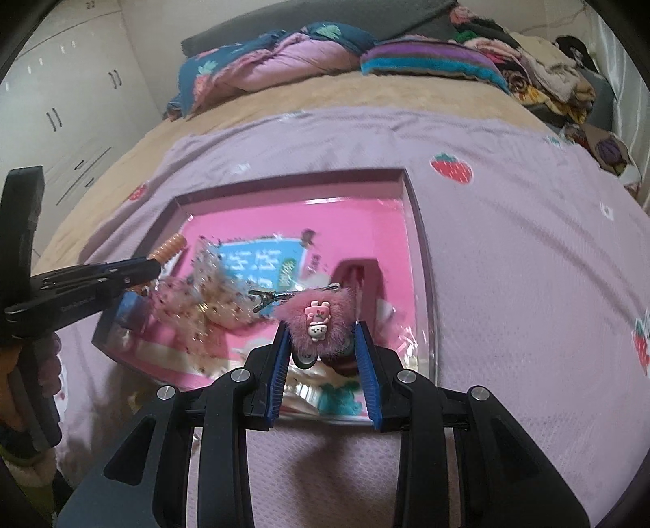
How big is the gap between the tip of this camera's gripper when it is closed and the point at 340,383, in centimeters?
4.9

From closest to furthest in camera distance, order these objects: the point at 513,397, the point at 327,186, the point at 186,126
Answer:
1. the point at 513,397
2. the point at 327,186
3. the point at 186,126

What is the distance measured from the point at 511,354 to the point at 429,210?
160 mm

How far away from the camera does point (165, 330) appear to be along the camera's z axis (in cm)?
20.5

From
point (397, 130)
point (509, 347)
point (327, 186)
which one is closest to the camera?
point (509, 347)

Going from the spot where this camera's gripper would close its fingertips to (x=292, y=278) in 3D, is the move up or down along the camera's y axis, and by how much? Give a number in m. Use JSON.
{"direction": "up", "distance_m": 0.026}

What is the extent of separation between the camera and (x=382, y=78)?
2.318ft

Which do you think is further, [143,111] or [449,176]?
[143,111]

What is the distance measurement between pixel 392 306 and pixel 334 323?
0.082 meters

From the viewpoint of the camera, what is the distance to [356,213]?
25.4 centimetres

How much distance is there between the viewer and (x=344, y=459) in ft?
0.398

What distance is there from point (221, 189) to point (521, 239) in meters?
0.345

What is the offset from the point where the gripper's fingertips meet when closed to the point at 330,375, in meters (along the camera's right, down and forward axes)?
(0.004, 0.036, 0.027)

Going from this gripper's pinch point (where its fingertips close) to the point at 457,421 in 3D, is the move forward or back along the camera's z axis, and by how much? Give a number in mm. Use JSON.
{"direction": "back", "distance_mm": 71}

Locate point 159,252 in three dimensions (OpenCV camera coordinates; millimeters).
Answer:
(-149, -14, 193)

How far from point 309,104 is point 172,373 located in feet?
2.203

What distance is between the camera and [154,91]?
66.46 inches

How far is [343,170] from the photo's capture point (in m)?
0.250

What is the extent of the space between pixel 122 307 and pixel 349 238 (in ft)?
0.830

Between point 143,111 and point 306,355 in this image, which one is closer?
point 306,355

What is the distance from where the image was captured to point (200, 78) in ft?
2.704

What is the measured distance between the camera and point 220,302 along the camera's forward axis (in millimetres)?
188

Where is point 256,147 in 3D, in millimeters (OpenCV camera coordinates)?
(-119, -215, 404)

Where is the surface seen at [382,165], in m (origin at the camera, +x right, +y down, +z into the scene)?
(0.077, -0.131, 0.299)

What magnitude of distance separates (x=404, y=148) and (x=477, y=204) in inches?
5.81

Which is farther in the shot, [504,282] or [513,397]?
[504,282]

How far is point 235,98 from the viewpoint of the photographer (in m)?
0.944
